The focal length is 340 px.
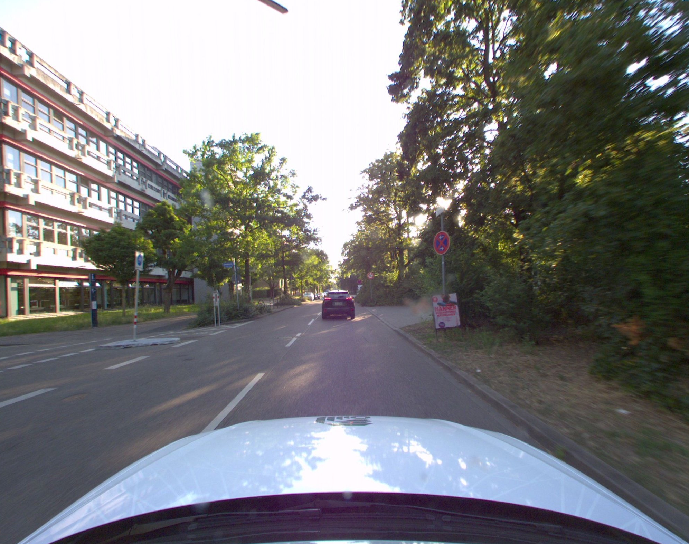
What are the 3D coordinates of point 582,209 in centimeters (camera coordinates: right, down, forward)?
(274, -70, 396)

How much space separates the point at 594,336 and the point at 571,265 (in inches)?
69.2

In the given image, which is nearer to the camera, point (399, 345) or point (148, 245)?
point (399, 345)

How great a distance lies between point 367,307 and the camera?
27.4 metres

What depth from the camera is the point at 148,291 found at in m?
45.0

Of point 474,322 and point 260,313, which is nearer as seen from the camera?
point 474,322

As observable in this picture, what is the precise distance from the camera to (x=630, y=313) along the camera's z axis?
4.40m

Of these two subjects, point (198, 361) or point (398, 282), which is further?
point (398, 282)

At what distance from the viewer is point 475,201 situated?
8.99 meters

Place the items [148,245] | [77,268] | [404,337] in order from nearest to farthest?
[404,337], [148,245], [77,268]

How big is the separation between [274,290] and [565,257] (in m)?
76.6

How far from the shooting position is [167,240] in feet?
77.5

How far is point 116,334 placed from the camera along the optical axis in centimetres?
1507

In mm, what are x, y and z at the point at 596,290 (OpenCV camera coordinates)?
(3610, 274, 4870)

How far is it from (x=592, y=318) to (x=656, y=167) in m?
2.46

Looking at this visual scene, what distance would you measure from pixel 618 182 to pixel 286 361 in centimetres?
634

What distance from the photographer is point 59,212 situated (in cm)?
2513

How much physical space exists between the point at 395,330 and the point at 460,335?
413 cm

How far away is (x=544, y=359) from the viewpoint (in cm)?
586

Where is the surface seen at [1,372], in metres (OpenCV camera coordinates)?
(-8.03, 2.34, 7.57)

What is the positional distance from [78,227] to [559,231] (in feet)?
110

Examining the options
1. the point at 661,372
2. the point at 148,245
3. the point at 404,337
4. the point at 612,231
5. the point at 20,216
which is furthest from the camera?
the point at 20,216

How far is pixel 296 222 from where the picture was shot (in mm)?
21374
